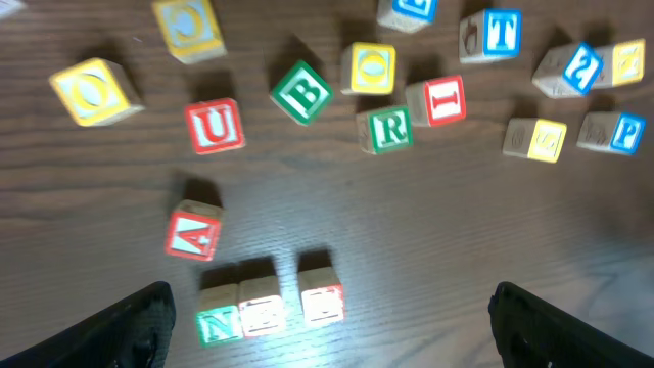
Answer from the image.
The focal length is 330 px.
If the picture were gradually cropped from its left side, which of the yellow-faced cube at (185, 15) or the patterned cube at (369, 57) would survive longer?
The patterned cube

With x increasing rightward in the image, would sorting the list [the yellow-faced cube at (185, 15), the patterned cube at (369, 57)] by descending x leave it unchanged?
No

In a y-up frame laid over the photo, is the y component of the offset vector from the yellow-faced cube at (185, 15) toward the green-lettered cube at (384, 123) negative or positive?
Negative

